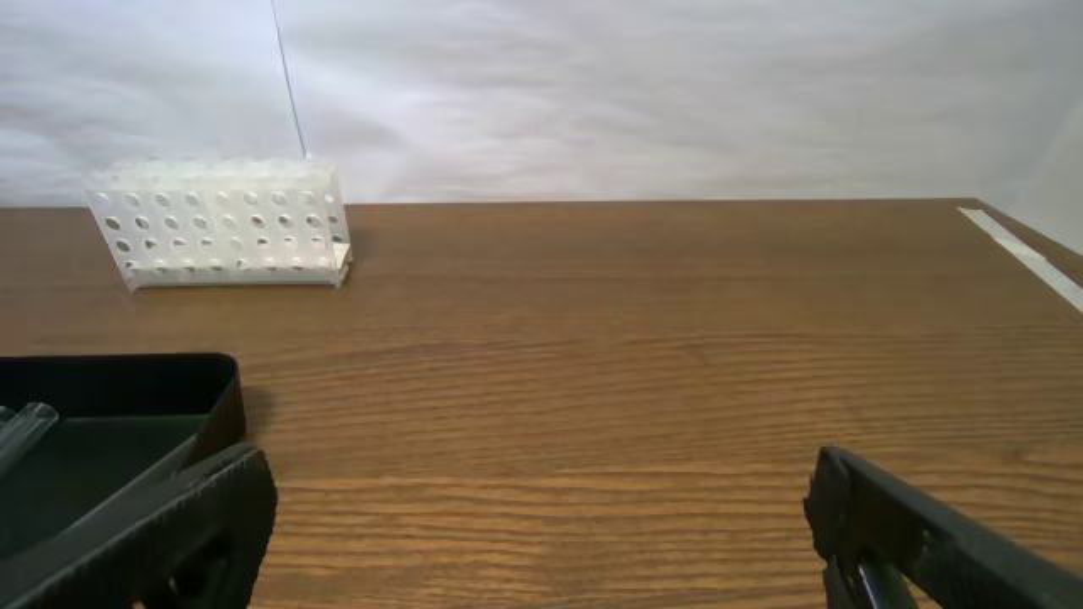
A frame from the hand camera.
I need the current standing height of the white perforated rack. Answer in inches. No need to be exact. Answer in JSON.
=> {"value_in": 4}
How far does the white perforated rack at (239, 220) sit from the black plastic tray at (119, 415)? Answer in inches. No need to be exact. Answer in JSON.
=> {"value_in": 7}
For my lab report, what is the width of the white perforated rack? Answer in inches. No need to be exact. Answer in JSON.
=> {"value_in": 4}
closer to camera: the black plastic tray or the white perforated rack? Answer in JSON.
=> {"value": "black plastic tray"}
